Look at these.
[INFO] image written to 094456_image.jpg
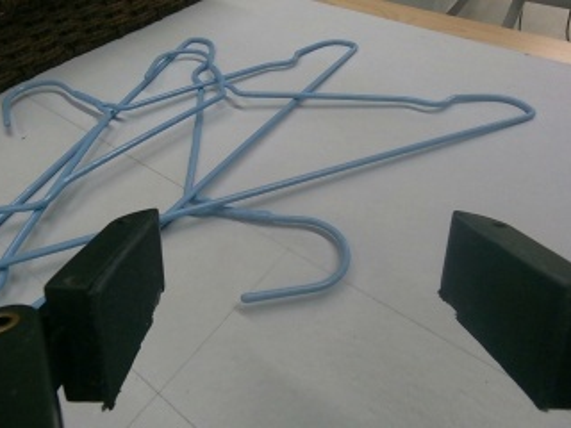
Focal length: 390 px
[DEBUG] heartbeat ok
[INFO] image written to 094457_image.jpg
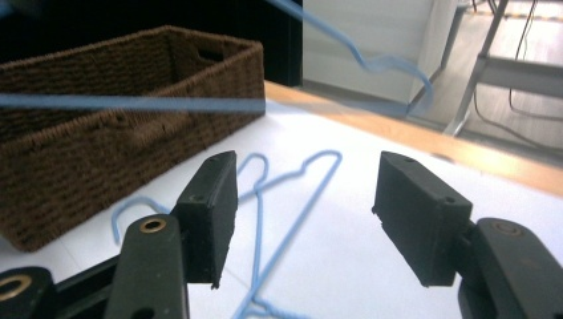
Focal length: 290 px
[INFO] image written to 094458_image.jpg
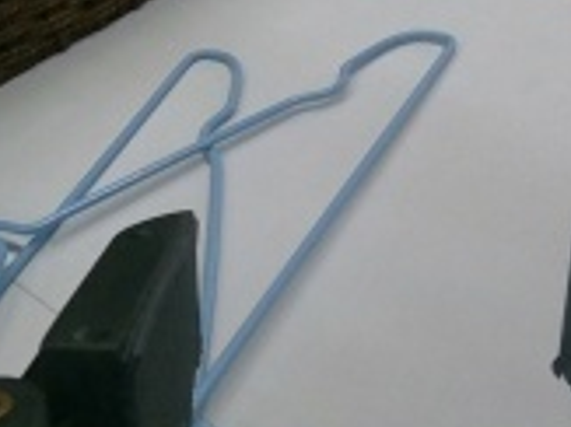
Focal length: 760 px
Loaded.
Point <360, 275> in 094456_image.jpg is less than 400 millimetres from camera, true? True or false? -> true
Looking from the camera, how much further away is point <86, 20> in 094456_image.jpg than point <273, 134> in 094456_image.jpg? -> 69 millimetres
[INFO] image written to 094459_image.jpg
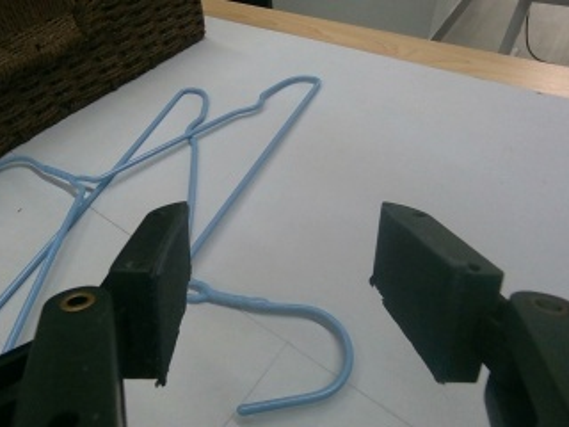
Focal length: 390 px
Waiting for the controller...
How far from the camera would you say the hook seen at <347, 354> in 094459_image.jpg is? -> 189 millimetres
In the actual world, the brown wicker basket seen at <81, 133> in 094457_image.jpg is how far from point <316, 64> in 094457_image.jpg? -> 1772 millimetres
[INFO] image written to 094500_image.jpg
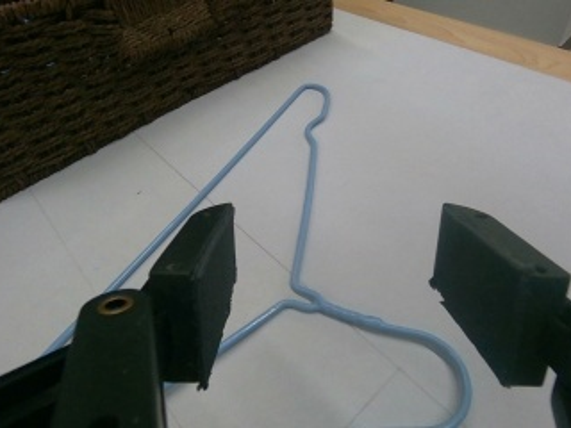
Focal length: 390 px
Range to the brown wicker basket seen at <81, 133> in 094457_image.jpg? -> 289 millimetres
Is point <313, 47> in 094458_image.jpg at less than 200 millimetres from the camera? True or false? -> false
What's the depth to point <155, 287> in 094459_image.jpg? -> 70 millimetres
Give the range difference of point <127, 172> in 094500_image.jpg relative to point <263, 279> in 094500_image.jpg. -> 79 millimetres
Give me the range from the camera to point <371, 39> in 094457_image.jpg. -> 1628 millimetres
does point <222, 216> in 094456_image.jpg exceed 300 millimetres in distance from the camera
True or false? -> false
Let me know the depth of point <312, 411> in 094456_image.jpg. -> 154 millimetres
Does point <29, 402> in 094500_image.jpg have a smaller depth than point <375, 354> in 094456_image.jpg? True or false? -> true
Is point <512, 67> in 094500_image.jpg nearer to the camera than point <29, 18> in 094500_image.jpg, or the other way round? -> point <29, 18> in 094500_image.jpg
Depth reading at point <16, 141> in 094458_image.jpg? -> 348 millimetres
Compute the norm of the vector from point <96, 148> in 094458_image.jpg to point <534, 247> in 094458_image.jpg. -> 189 millimetres
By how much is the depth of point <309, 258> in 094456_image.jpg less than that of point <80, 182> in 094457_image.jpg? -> 109 millimetres
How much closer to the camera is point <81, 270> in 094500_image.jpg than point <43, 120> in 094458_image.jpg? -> 110 millimetres
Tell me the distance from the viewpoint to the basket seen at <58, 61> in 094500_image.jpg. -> 275 millimetres
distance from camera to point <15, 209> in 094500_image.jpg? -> 291 millimetres
